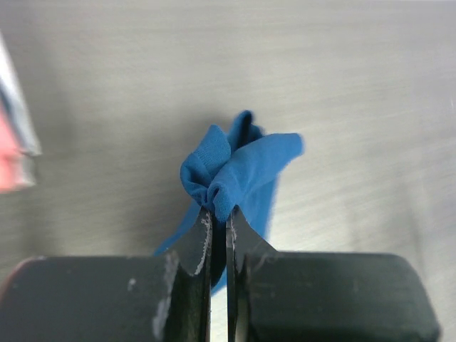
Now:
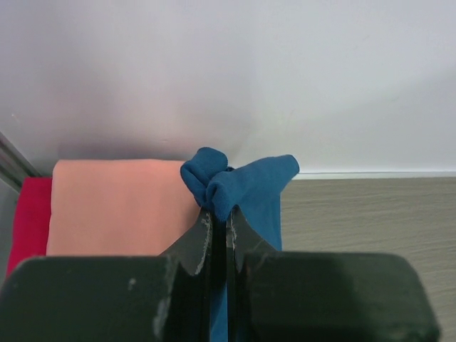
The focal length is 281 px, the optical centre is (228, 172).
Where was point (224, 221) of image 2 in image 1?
on the gripper
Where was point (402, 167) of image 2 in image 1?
out of view
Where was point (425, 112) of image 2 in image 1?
out of view
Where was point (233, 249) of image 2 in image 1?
on the gripper
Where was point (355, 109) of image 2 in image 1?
out of view
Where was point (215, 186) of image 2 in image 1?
moved
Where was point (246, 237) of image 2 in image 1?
on the gripper
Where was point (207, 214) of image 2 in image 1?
on the gripper
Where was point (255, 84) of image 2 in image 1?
out of view
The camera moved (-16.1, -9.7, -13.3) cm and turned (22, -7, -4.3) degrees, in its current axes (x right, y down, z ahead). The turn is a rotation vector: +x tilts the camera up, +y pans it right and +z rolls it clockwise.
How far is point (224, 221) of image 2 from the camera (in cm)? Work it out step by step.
Match in image 1: it moves with the camera, so can't triangulate
Depth by eye ≈ 11.1 cm
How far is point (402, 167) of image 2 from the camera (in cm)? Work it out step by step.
Match in image 1: out of view, so can't triangulate
Depth by eye ≈ 62.6 cm
